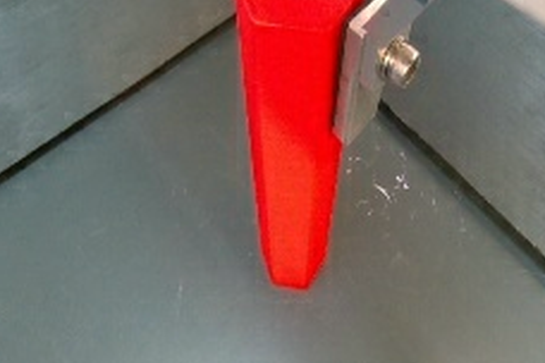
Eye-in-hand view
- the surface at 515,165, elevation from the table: 1.1 inches.
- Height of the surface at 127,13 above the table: 1.4 inches.
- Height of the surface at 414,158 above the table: 0.0 inches.
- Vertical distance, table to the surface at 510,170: 1.0 inches.
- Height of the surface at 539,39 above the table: 2.6 inches.
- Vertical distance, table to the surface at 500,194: 0.7 inches.
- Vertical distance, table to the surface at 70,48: 1.4 inches.
